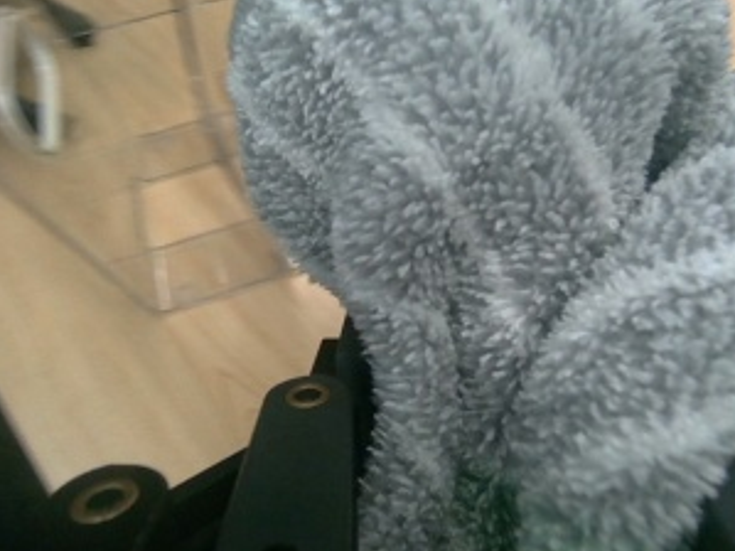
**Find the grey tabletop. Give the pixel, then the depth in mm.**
This photo doesn't show any grey tabletop.

